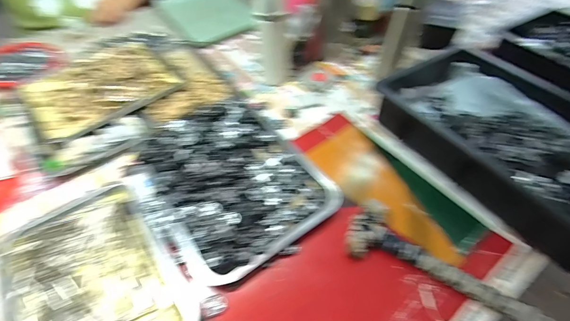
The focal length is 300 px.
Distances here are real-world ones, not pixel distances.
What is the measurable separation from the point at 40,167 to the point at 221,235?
408 mm

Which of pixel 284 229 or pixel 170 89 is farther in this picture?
pixel 170 89

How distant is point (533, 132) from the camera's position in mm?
521

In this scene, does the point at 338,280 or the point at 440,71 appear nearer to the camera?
the point at 338,280

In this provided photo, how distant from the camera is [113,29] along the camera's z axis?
882 millimetres

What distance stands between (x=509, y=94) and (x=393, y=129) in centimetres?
23.2

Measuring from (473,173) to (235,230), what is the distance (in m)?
0.395

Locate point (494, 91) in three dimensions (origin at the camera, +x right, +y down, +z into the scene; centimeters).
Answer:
(42.4, -14.0, 59.9)

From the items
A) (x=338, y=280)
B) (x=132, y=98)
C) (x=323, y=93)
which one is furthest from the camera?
(x=323, y=93)

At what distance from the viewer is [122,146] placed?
1.935 feet

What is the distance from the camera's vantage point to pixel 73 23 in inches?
33.49

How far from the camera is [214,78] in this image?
732mm

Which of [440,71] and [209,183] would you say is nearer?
[209,183]

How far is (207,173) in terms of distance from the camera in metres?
0.535

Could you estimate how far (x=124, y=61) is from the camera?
2.227ft

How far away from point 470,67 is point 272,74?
433 mm

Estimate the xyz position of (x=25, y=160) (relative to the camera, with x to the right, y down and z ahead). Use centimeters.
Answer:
(-49.6, 0.1, 56.4)

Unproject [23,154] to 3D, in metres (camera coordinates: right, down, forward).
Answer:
(-0.501, -0.011, 0.564)

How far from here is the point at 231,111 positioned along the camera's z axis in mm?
630

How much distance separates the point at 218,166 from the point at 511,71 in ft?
1.954

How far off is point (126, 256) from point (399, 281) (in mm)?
421

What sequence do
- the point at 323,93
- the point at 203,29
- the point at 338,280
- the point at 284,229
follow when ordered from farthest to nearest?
the point at 203,29 > the point at 323,93 > the point at 284,229 > the point at 338,280

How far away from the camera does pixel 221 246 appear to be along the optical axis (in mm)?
451
